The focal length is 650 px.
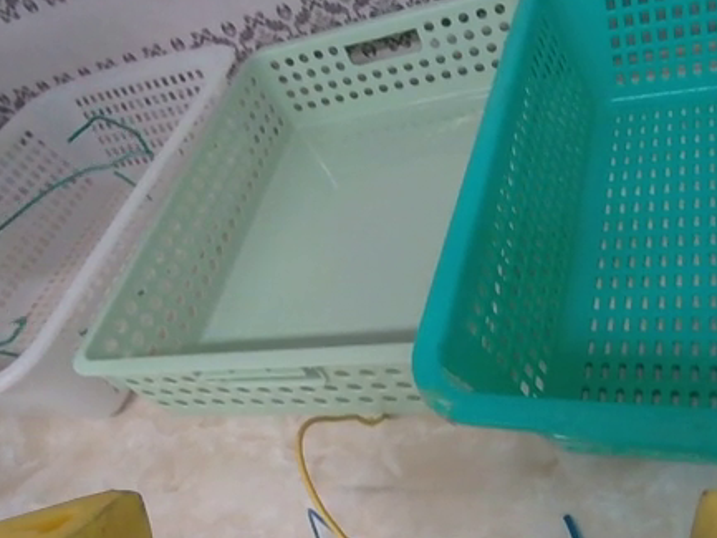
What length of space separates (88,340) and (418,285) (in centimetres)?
20.9

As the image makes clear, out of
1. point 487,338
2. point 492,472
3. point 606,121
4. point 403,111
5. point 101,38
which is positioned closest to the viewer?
point 487,338

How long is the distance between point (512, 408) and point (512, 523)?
0.356ft

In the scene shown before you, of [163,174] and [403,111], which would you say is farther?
[403,111]

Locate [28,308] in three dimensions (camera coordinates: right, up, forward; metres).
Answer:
(-0.298, -0.037, 0.618)

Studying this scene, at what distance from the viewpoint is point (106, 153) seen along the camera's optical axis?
27.58 inches

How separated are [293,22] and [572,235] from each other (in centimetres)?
34.4

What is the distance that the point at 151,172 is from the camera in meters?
0.471

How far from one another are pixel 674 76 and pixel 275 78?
339 millimetres

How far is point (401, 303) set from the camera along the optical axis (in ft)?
1.423

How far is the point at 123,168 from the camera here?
27.67 inches

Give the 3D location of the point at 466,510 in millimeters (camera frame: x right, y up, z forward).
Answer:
(55, -123, 325)

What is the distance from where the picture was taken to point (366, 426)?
0.384 meters

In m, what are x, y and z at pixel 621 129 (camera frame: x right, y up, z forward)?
(0.188, 0.099, 0.450)

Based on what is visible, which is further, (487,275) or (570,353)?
(570,353)

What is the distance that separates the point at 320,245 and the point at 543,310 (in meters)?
0.211

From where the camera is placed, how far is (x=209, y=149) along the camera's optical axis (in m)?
0.521

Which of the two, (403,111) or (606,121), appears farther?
(403,111)

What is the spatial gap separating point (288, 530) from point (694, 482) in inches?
8.37

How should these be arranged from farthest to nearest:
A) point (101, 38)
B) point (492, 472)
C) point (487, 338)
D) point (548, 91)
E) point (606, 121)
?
point (101, 38)
point (606, 121)
point (548, 91)
point (492, 472)
point (487, 338)

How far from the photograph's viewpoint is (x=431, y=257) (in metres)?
0.449

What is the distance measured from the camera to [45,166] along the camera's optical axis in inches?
26.48

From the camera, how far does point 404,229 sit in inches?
18.86
